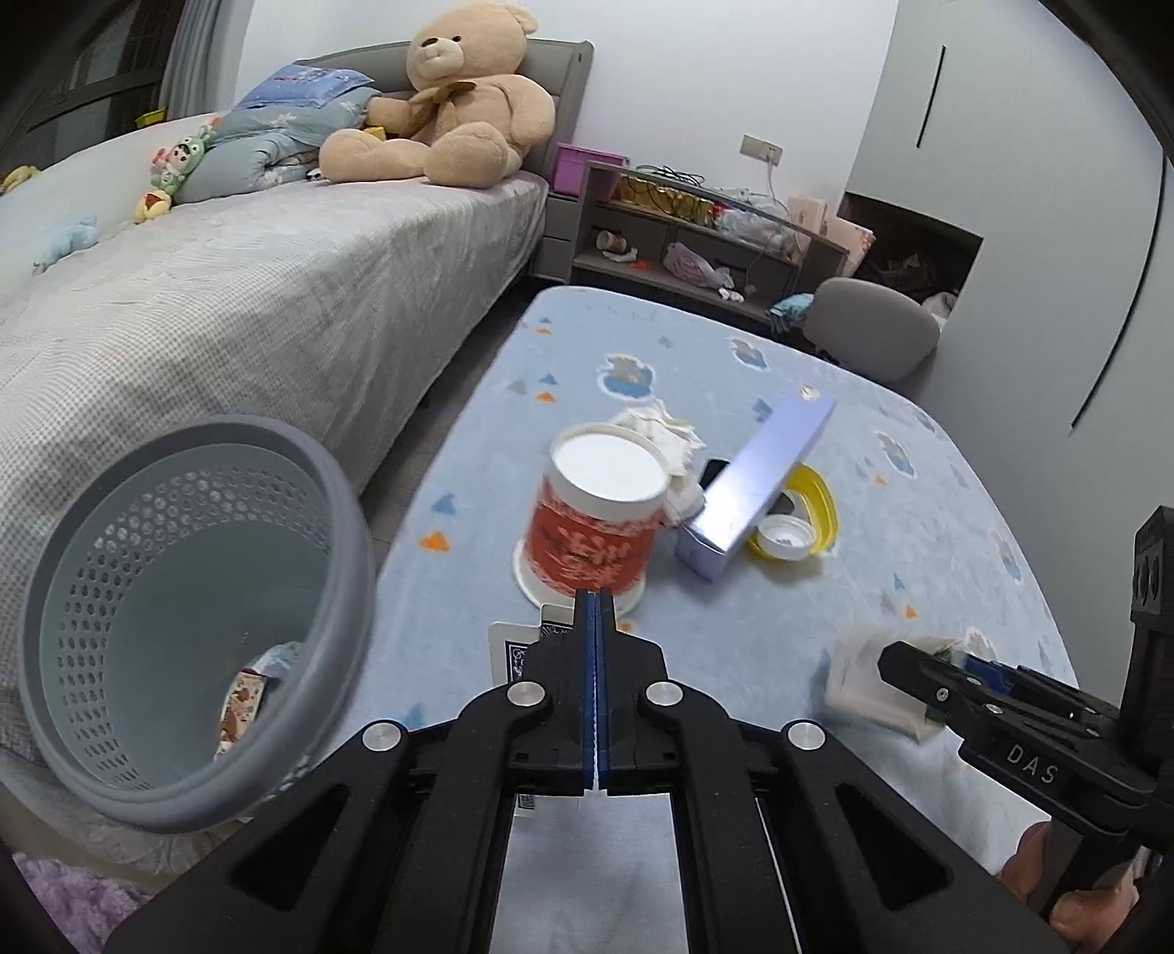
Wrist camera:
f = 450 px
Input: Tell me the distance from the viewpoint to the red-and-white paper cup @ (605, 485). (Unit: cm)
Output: I'd say 18.4 cm.
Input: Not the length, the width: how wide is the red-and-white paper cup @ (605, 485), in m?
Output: Around 0.055 m across.
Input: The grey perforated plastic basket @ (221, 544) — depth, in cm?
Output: About 27.8 cm.
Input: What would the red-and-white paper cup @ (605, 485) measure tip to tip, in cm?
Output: Maybe 9.0 cm.
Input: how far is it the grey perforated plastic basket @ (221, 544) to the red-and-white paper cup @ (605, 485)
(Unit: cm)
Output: Just about 32.3 cm.
